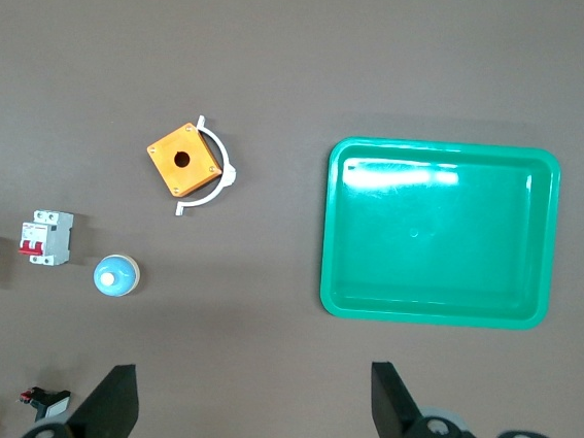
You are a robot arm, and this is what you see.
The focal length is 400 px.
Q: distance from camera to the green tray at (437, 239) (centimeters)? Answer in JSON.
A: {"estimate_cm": 60.5}
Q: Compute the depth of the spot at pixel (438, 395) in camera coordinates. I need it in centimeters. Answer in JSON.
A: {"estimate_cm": 61.3}
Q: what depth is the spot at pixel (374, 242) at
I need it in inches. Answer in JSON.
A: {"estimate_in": 23.8}
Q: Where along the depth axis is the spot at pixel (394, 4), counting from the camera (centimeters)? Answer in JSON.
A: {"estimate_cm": 59.4}
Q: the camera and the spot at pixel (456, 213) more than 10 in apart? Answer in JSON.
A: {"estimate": true}
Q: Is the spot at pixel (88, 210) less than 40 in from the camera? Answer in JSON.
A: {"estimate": true}
